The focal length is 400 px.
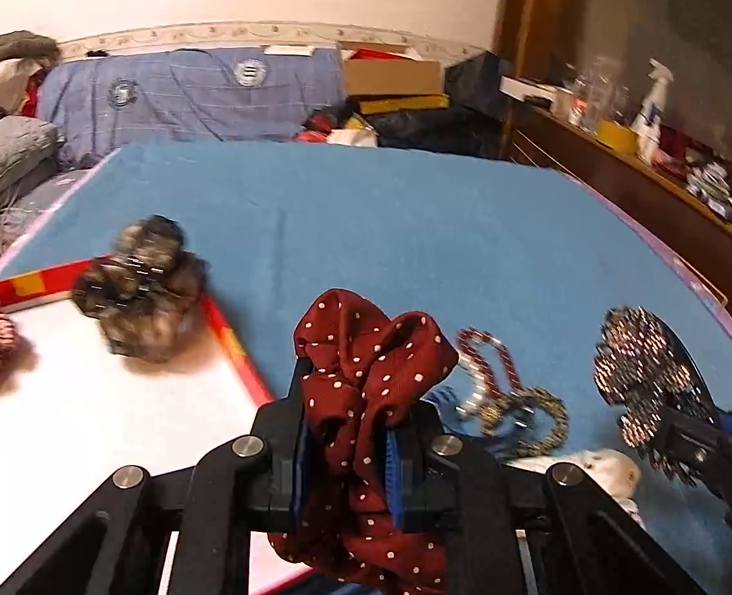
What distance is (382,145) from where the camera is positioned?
121.1 centimetres

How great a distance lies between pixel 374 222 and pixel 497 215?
0.180 meters

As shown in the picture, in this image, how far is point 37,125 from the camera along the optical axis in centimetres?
112.5

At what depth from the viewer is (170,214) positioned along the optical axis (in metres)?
0.389

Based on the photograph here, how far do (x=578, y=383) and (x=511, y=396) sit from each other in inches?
2.74

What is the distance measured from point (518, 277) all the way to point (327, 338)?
326 mm

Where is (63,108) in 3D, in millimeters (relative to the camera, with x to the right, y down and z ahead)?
(-1343, -815, 1217)

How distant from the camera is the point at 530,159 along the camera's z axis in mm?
1146

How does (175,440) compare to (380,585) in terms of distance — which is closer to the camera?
(380,585)

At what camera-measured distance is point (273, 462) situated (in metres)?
0.074

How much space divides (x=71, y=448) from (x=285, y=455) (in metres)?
0.178

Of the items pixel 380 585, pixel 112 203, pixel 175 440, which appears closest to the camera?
pixel 380 585

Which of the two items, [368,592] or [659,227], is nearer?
[368,592]

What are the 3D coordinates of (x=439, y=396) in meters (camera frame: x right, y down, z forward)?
(0.048, 0.065, 0.251)

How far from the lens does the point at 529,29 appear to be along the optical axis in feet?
3.636

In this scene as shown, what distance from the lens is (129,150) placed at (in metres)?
0.527

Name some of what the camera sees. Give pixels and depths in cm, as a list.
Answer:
- blue cloth (415, 236): 42.3 cm
- dark red polka-dot scrunchie (370, 403): 8.6 cm
- brown-black sheer scrunchie (145, 297): 21.4 cm

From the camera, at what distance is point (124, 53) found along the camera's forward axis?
1358mm
